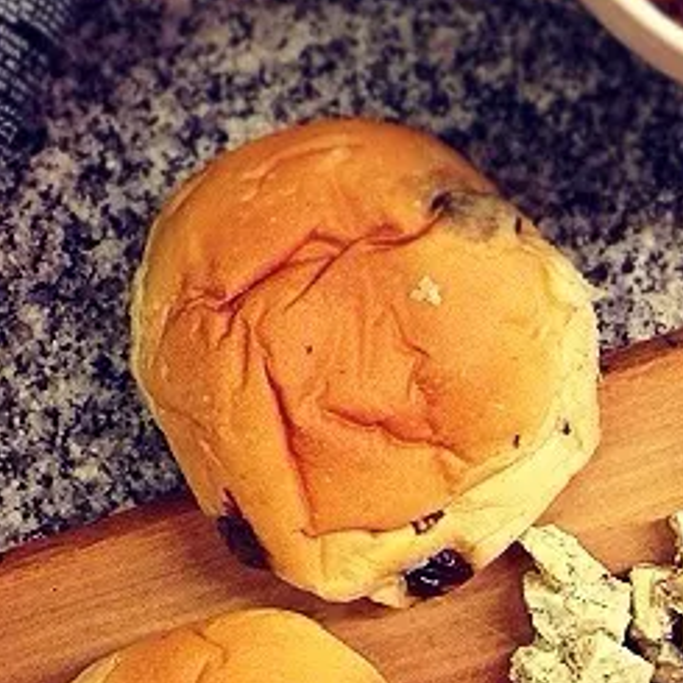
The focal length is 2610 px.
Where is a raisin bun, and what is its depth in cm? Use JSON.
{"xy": [366, 361], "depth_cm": 43.7}
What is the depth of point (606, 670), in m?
0.456
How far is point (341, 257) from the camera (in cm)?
44.1
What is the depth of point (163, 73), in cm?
49.2
